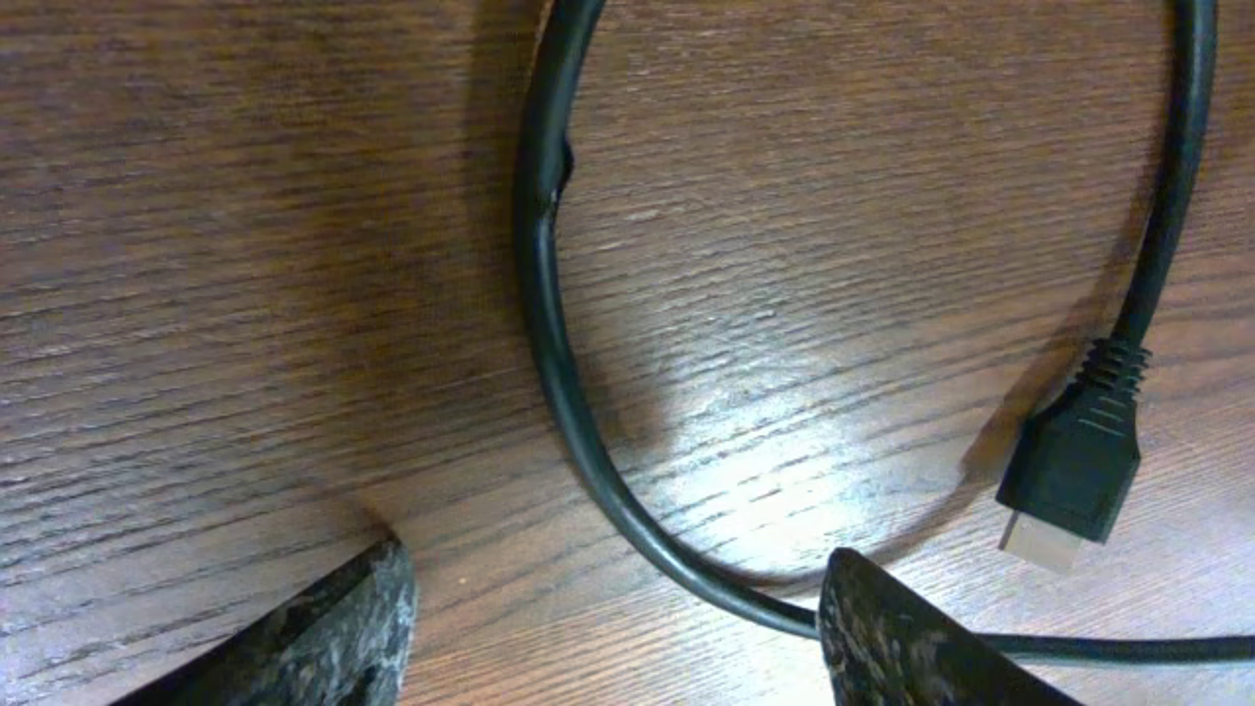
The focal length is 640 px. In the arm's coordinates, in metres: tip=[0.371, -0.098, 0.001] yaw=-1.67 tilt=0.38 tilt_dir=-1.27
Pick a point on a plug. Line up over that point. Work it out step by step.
Plug: pixel (1079, 457)
Where the gripper would land: (593, 525)
Error right in the image: about 0.108 m
Error up in the image: about 0.000 m
Image right, in the arm's axes = (cos(yaw), sin(yaw)) = (cos(-1.67), sin(-1.67)) = (-0.099, -0.995)
Image up, in the arm's axes = (-sin(yaw), cos(yaw)) = (0.995, -0.099)
Move = error right * image right + error up * image up = 0.108 * (-0.099, -0.995) + 0.000 * (0.995, -0.099) = (-0.011, -0.107) m
Target = tip + move = (0.371, -0.098) + (-0.011, -0.107) = (0.360, -0.205) m
Distance to move = sqrt((-0.011)^2 + (-0.107)^2) = 0.108 m
Lined up already (within 0.02 m)? 0.108 >= 0.02, so no
